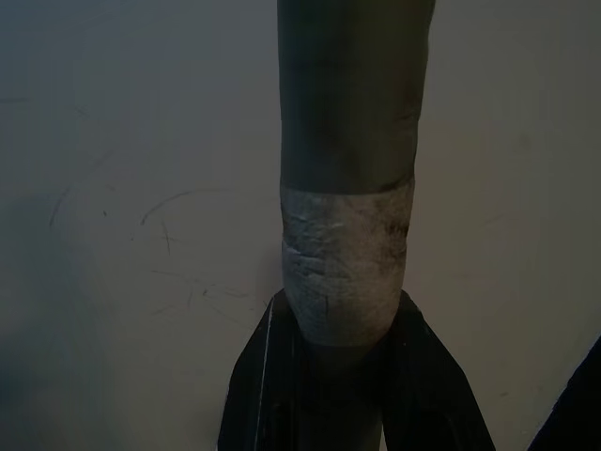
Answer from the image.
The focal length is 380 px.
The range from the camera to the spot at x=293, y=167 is 6 cm.
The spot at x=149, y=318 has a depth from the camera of 34 cm.
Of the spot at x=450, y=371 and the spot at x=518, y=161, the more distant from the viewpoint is the spot at x=518, y=161.
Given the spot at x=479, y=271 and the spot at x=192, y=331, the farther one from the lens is the spot at x=192, y=331.
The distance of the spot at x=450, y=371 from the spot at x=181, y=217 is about 25 cm.
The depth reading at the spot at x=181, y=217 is 29 cm.
